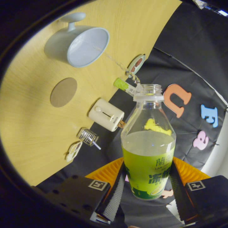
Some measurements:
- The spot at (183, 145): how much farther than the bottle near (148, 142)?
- 701 mm
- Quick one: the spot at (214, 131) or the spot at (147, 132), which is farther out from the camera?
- the spot at (214, 131)
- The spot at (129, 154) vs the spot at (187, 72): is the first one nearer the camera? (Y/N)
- Y
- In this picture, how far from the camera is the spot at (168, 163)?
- 88 mm
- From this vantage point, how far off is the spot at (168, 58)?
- 842 mm
